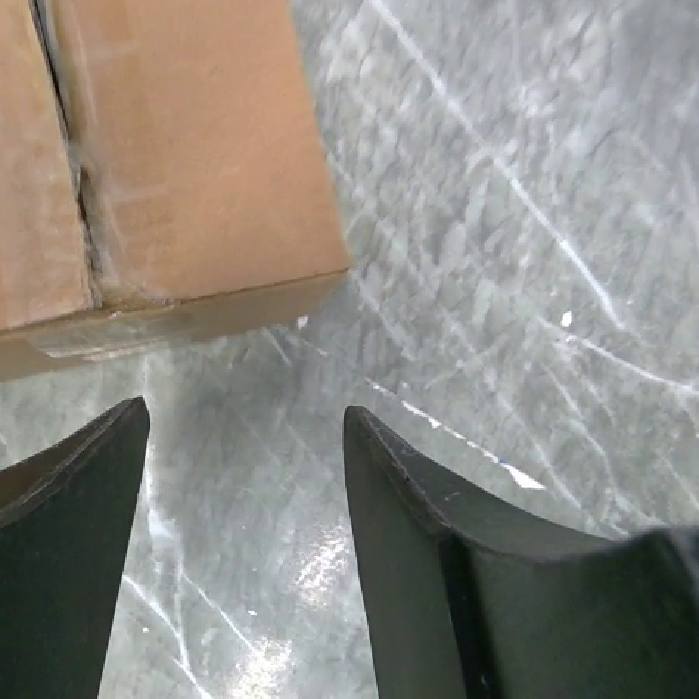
how far is the box located at x=59, y=179 off the gripper centerline, left or right? Answer in cm. Number only. Use signs: + is right.
Answer:
-6.0
how far away is the box located at x=59, y=179 from the camera in this shot
Answer in cm. Number only.
Answer:
18.1
